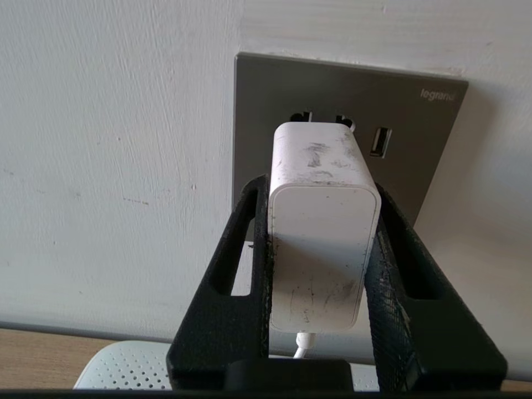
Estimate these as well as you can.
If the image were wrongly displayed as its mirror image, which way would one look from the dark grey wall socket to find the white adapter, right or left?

right

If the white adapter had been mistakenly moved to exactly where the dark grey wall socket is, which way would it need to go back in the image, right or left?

left

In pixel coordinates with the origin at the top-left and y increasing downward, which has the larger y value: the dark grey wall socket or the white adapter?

the white adapter

